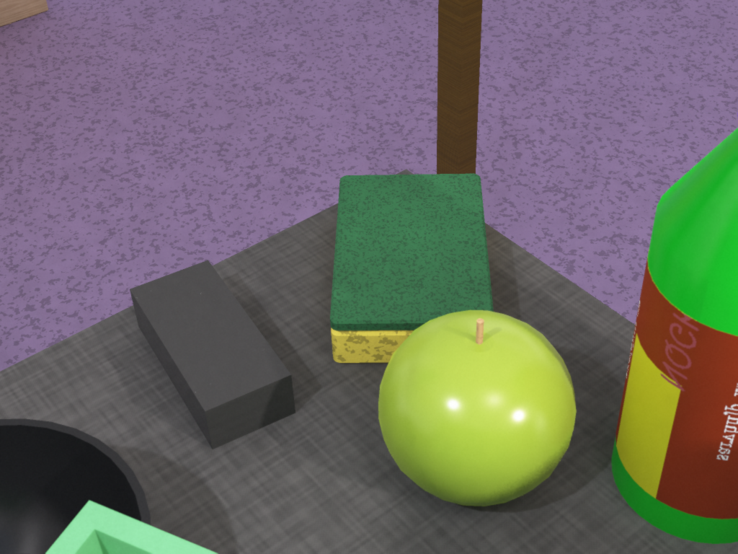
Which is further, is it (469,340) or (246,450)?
(246,450)

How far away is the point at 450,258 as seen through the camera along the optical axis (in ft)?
1.565

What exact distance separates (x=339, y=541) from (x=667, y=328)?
0.473 feet

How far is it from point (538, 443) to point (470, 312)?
5.6 cm

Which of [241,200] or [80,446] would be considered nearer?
[80,446]

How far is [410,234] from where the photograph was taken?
1.611ft

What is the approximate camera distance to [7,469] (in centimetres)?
39.1

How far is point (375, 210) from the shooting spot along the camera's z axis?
505mm

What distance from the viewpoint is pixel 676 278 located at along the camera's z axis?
1.083ft

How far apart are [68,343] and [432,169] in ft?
4.880

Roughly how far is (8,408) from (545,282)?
0.808 feet

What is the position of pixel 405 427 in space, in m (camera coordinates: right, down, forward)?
(0.013, 0.053, 0.376)

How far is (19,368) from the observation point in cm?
47.0

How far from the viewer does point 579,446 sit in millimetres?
427

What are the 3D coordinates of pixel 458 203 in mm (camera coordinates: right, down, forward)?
(42, -35, 507)

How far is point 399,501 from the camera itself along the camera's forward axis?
410 mm

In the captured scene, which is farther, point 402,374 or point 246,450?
point 246,450
